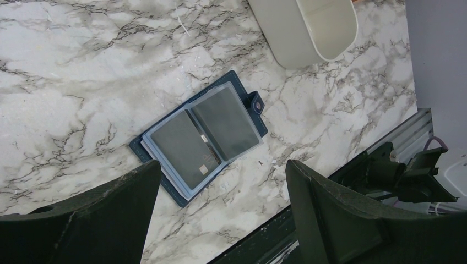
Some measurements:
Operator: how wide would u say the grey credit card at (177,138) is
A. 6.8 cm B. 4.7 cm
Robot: B. 4.7 cm
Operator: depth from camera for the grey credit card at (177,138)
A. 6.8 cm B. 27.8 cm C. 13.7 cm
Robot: B. 27.8 cm
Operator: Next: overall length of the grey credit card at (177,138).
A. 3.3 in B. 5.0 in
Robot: A. 3.3 in
